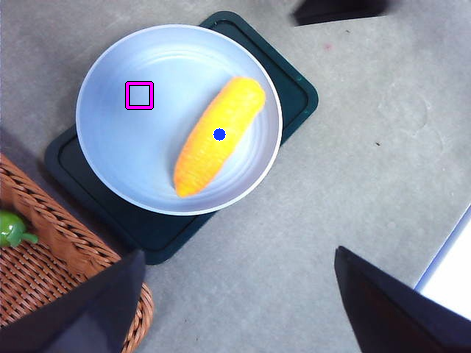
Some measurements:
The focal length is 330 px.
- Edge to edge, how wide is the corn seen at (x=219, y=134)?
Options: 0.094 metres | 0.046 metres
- 0.046 metres
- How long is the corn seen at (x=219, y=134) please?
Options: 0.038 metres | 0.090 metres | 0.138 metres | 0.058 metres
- 0.138 metres
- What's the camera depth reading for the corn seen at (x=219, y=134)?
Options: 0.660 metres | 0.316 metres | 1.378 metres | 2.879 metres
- 0.316 metres
